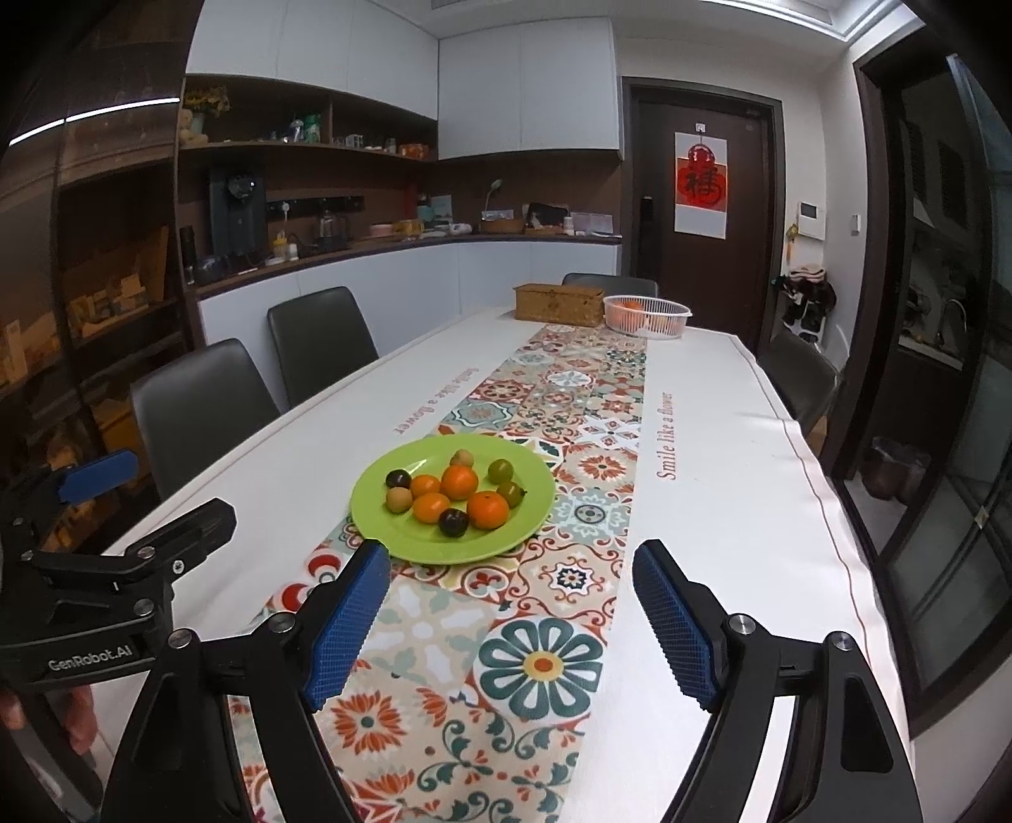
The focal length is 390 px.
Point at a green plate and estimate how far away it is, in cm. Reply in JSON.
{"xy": [412, 541], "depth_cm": 34.8}
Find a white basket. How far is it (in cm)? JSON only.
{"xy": [662, 318], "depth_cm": 94.4}
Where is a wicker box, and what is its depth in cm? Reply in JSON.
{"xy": [539, 301], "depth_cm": 109.4}
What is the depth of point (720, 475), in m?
0.448
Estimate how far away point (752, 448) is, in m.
0.502
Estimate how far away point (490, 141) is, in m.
1.655
